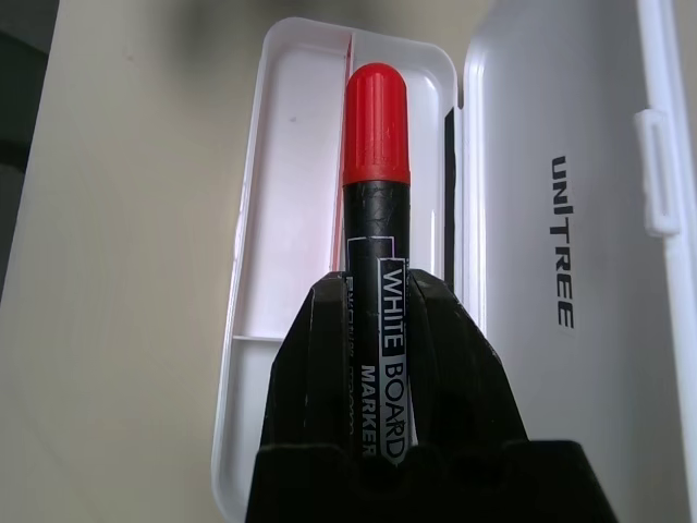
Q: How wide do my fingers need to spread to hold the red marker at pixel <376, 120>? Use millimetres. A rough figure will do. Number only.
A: 15
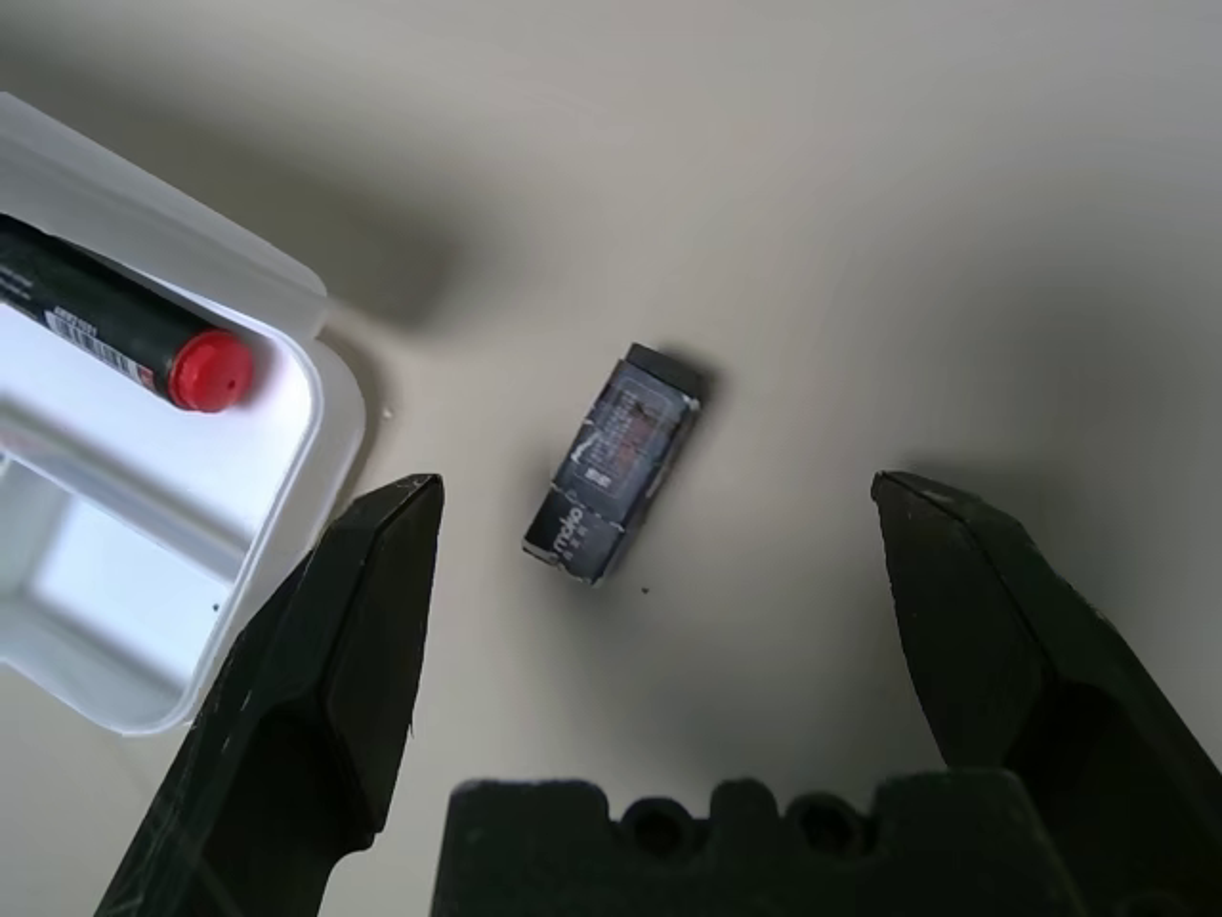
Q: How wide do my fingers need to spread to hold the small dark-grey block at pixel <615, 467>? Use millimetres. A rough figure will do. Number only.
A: 18
